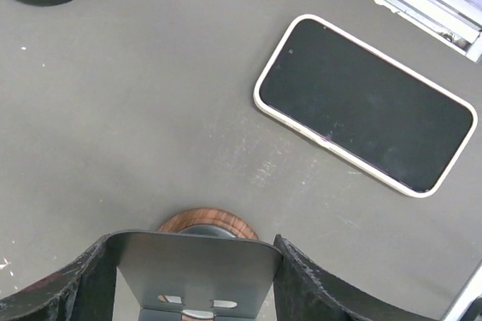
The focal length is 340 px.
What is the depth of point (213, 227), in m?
0.248
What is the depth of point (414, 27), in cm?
24.7
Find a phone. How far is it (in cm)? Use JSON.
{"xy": [325, 84], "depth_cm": 24.1}
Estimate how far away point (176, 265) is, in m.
0.132
